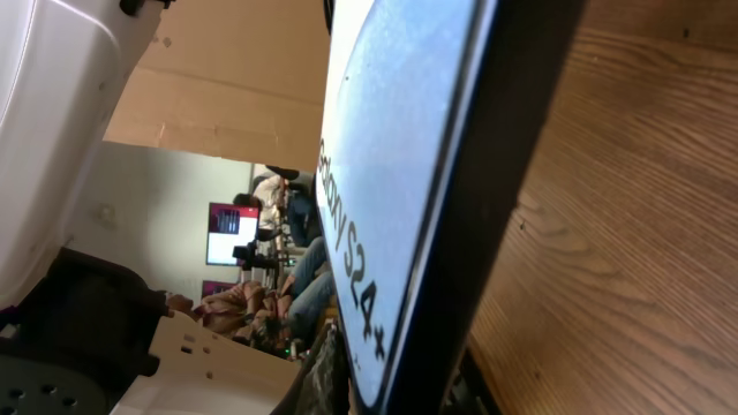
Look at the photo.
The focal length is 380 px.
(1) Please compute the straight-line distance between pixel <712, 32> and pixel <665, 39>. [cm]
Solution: About 2.9 centimeters
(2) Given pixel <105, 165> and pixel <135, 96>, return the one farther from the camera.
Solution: Pixel <105, 165>
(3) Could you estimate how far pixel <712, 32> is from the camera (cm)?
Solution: About 24.7 centimeters
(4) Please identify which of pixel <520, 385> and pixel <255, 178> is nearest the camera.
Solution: Pixel <520, 385>
